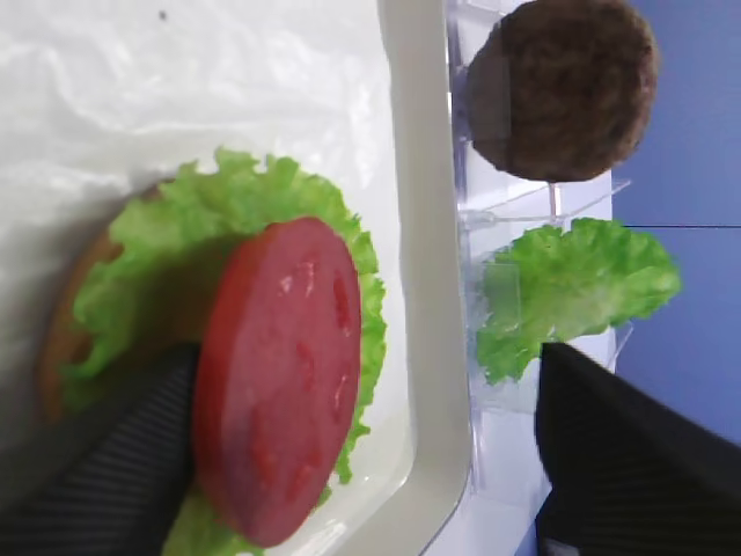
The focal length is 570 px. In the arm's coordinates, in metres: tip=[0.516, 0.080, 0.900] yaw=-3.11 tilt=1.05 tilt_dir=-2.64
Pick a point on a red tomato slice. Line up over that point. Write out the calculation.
Red tomato slice: at (278, 382)
Spot straight below the gripper: (299, 373)
Offset right in the picture ~ -0.009 m
Offset up in the picture ~ -0.001 m
Picture right, in the arm's axes = (cos(yaw), sin(yaw)) = (cos(-3.11), sin(-3.11)) = (-1.000, -0.032)
Picture up, in the arm's axes = (-sin(yaw), cos(yaw)) = (0.032, -1.000)
Move = offset right * picture right + offset up * picture up = -0.009 * (-1.000, -0.032) + (-0.001) * (0.032, -1.000) = (0.009, 0.001) m
Goal = tip + move = (0.516, 0.080) + (0.009, 0.001) = (0.525, 0.081) m
Length of the move = sqrt(0.009**2 + 0.001**2) = 0.009 m
Already lined up (within 0.02 m)? 0.009 < 0.02, so yes
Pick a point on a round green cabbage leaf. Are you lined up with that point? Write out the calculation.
Round green cabbage leaf: at (151, 232)
Spot straight below the gripper: (299, 373)
Offset right in the picture ~ -0.022 m
Offset up in the picture ~ 0.033 m
Picture right, in the arm's axes = (cos(yaw), sin(yaw)) = (cos(-3.11), sin(-3.11)) = (-1.000, -0.032)
Picture up, in the arm's axes = (-sin(yaw), cos(yaw)) = (0.032, -1.000)
Move = offset right * picture right + offset up * picture up = -0.022 * (-1.000, -0.032) + 0.033 * (0.032, -1.000) = (0.023, -0.032) m
Goal = tip + move = (0.516, 0.080) + (0.023, -0.032) = (0.539, 0.048) m
Length of the move = sqrt(0.023**2 + (-0.032)**2) = 0.039 m
Lined up (within 0.02 m)? 0.039 >= 0.02, so no
